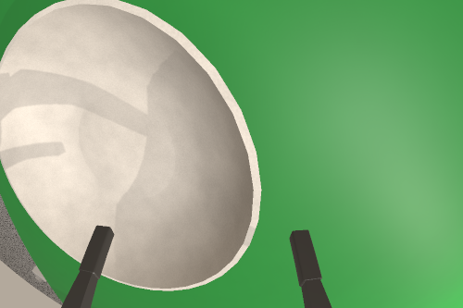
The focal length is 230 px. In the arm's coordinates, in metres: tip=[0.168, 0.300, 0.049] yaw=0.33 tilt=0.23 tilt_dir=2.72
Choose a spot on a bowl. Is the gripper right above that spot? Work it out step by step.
Bowl: at (126, 143)
Spot straight below the gripper: (207, 209)
Error right in the picture ≈ -0.056 m
Error up in the picture ≈ 0.032 m
Picture right, in the arm's axes = (cos(yaw), sin(yaw)) = (cos(0.33), sin(0.33)) = (0.946, 0.324)
Picture up, in the arm's axes = (-sin(yaw), cos(yaw)) = (-0.324, 0.946)
Move = error right × picture right + error up × picture up = -0.056 × (0.946, 0.324) + 0.032 × (-0.324, 0.946) = (-0.063, 0.012) m
Goal = tip + move = (0.168, 0.300) + (-0.063, 0.012) = (0.105, 0.312) m
Distance to move = √((-0.063)² + 0.012²) = 0.064 m
Lined up (within 0.02 m)? 0.064 ≥ 0.02, so no
